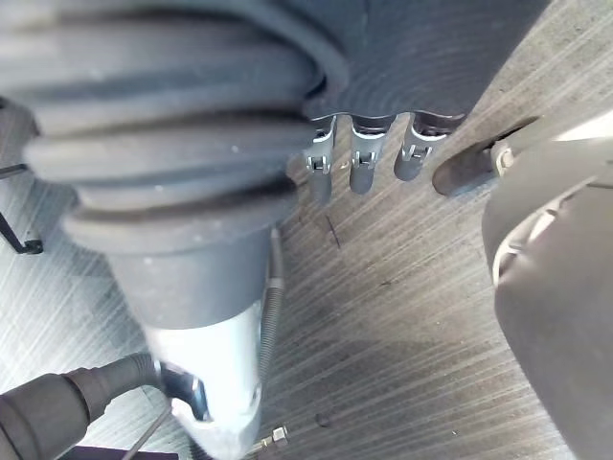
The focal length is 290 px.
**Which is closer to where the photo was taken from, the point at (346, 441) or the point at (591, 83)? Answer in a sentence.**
Between the point at (591, 83) and the point at (346, 441), the nearer to the camera turns out to be the point at (591, 83).

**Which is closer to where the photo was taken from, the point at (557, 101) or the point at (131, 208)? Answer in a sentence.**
Between the point at (131, 208) and the point at (557, 101), the nearer to the camera turns out to be the point at (131, 208).

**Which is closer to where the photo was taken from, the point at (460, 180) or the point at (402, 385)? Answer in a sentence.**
Between the point at (402, 385) and the point at (460, 180), the nearer to the camera turns out to be the point at (460, 180).

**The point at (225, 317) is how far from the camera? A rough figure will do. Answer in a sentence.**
The point at (225, 317) lies at roughly 0.09 m from the camera.

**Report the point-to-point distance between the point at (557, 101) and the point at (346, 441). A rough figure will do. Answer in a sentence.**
The Euclidean distance from the point at (557, 101) to the point at (346, 441) measures 0.90 m.

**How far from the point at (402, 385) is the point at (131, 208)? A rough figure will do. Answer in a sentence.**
Going straight from the point at (131, 208) to the point at (402, 385) covers 0.78 m.

